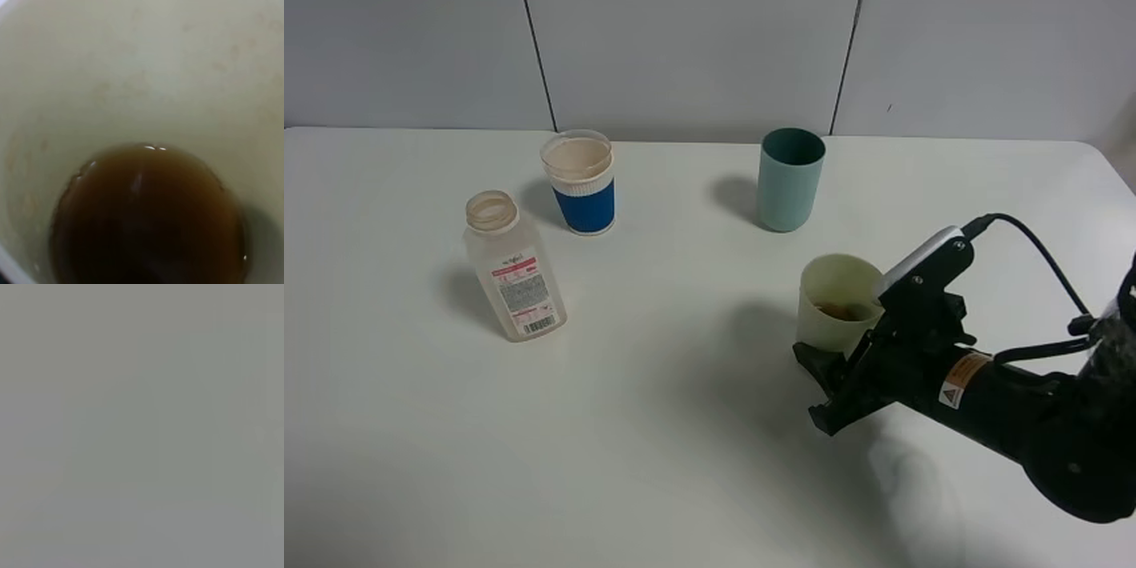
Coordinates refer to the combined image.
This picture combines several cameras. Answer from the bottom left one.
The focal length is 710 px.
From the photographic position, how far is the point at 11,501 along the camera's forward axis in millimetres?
417

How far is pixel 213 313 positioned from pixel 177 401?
8.0 cm

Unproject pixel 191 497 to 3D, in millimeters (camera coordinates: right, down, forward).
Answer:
(28, 41, 401)

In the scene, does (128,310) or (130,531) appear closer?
(130,531)

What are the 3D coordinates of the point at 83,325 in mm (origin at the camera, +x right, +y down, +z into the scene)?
(-40, -69, 498)

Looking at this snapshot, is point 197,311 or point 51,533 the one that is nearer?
point 51,533

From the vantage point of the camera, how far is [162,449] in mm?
424

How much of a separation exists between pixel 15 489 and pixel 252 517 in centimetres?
13.9

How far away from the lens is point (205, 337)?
0.48m

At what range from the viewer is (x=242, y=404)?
437 mm

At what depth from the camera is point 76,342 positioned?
1.603 ft

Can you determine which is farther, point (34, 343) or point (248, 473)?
point (34, 343)

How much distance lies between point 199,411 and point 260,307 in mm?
98

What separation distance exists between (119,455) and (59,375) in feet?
0.26

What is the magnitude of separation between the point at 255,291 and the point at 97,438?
0.524ft

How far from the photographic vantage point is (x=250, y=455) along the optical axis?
413mm

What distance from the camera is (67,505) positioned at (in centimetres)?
40.9

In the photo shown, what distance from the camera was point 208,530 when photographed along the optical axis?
0.39m

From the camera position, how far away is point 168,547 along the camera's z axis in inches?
15.09

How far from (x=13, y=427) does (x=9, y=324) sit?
92 mm

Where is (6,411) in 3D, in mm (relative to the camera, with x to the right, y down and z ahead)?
(-85, -9, 459)
